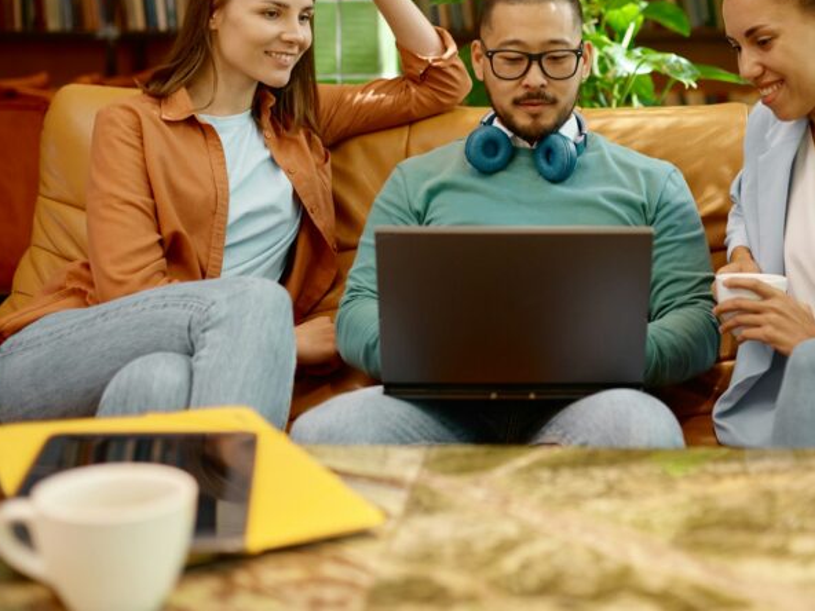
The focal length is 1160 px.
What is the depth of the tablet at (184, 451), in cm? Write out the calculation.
Edge pixels: (16, 493), (251, 493)
Physical span ≈ 18.3 cm
Span in pixels = 251 - 16 = 235 px
Distance from the camera = focal length * physical span / span in pixels = 1160 * 18.3 / 235 = 90.3 cm
